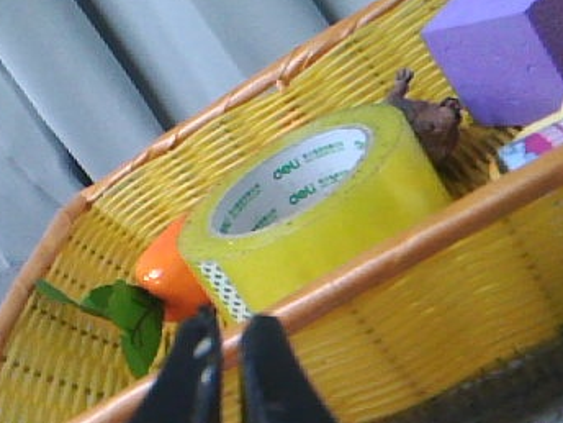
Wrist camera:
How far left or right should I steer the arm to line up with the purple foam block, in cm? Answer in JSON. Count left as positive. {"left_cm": -13.2}
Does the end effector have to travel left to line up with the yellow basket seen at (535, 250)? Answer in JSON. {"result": false}
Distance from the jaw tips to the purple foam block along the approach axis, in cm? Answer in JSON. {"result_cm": 22.2}
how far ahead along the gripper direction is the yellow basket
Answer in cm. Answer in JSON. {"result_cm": 8.6}
